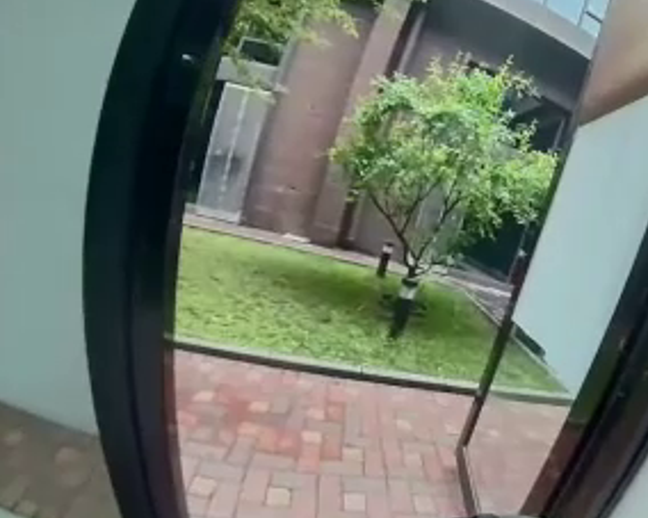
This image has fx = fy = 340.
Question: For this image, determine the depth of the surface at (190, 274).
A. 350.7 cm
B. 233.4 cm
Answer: A

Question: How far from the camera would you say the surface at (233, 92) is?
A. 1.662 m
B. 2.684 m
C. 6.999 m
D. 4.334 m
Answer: C

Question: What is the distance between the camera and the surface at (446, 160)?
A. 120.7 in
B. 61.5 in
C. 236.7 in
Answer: A

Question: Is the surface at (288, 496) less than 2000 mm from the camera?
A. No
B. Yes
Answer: B

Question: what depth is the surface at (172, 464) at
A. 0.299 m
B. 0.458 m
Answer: B

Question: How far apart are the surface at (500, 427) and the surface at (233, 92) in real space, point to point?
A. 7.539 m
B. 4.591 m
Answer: A

